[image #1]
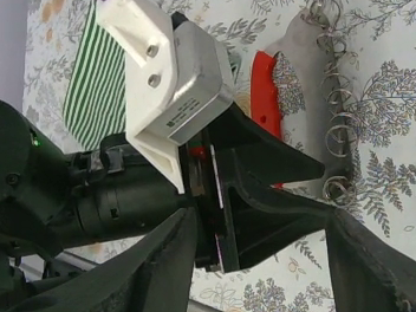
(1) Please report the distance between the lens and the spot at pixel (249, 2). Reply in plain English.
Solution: From where the picture was taken, the spot at pixel (249, 2) is about 0.414 m away.
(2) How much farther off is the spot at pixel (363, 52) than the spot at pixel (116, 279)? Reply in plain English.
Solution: The additional distance from the camera to the spot at pixel (363, 52), beyond the spot at pixel (116, 279), is 0.234 m.
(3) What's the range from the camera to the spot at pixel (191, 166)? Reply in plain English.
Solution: The depth at the spot at pixel (191, 166) is 0.240 m.
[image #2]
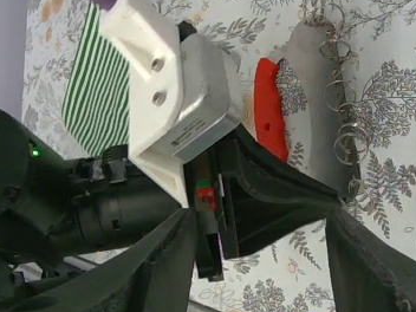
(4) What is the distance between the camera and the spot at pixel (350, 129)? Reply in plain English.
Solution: The spot at pixel (350, 129) is at a depth of 0.328 m.
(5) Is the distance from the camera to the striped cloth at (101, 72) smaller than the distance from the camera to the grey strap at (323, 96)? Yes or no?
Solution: No.
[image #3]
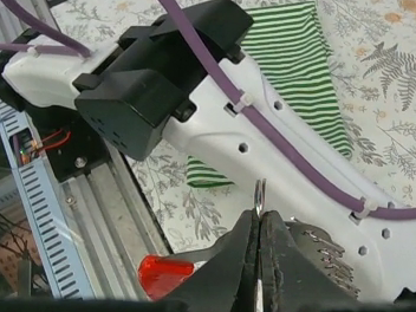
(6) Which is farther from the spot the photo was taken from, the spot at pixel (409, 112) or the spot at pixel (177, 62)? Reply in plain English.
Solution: Comparing the spot at pixel (177, 62) and the spot at pixel (409, 112), the more distant object is the spot at pixel (409, 112).
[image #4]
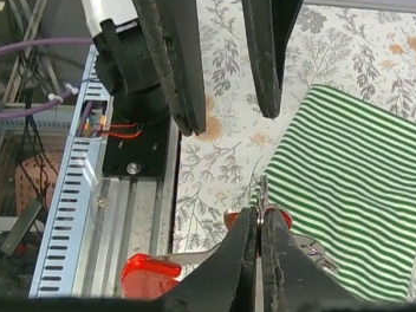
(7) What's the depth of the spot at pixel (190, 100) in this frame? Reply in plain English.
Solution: The spot at pixel (190, 100) lies at roughly 0.146 m from the camera.
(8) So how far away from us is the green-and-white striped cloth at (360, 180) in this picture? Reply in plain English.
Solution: The green-and-white striped cloth at (360, 180) lies at roughly 0.534 m from the camera.
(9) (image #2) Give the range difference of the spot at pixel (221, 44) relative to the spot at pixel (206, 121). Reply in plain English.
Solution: The distance from the camera to the spot at pixel (221, 44) minus the distance to the spot at pixel (206, 121) comes out to 0.245 m.
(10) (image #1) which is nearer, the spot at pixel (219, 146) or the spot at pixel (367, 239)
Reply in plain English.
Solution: Of the spot at pixel (219, 146) and the spot at pixel (367, 239), the shallower in depth is the spot at pixel (367, 239).
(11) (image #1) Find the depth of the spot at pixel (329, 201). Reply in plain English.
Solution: Relative to the camera, the spot at pixel (329, 201) sits at a depth of 0.341 m.
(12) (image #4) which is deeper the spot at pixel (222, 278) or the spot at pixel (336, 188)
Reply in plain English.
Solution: Between the spot at pixel (222, 278) and the spot at pixel (336, 188), the one lying at greater depth is the spot at pixel (336, 188).
